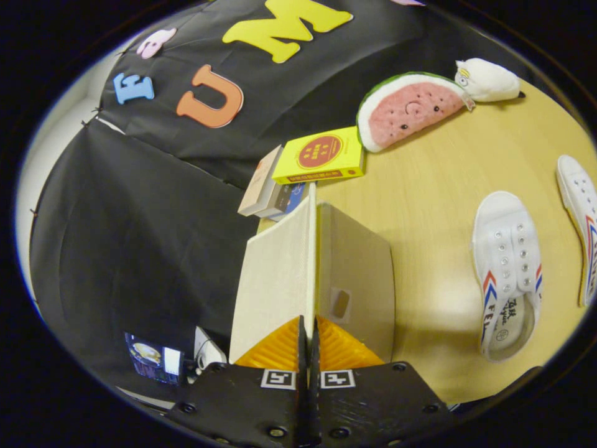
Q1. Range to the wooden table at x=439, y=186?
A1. 11.2 inches

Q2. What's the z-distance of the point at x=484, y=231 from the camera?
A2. 6.7 inches

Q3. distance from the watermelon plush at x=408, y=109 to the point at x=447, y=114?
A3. 3.9 inches

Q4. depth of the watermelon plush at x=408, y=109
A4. 11.8 inches

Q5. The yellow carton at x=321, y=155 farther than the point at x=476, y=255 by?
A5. 12.4 inches

